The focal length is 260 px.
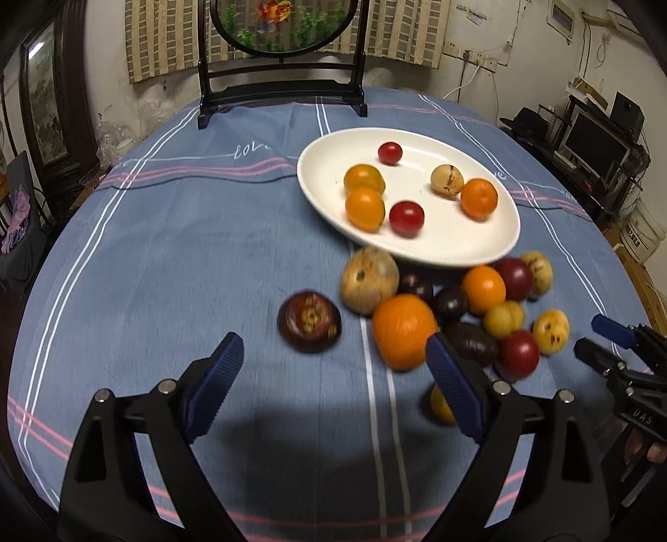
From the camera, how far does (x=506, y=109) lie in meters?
1.03

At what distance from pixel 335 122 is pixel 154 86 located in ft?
3.75

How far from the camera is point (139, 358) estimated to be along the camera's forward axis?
0.14 meters

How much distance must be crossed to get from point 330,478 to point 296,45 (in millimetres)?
650

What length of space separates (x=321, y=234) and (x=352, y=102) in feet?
1.46

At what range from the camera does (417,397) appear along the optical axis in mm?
146

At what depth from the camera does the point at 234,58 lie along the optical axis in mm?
733

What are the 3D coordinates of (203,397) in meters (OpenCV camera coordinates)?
(-0.043, 0.045, 0.069)

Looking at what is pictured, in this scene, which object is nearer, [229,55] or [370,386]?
[370,386]

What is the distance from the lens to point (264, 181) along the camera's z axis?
281 millimetres

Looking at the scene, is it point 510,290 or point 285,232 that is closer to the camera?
point 510,290

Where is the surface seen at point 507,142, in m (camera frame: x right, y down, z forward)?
(0.424, -0.298, 0.467)

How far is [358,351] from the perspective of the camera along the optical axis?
0.545 ft

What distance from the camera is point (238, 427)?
0.12 meters

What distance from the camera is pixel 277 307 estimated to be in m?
0.18

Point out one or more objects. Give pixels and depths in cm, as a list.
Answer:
- blue striped tabletop (166, 259): 20.1 cm
- white plate (454, 246): 23.0 cm

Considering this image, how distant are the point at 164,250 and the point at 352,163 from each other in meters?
0.24

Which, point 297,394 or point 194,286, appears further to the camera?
point 194,286
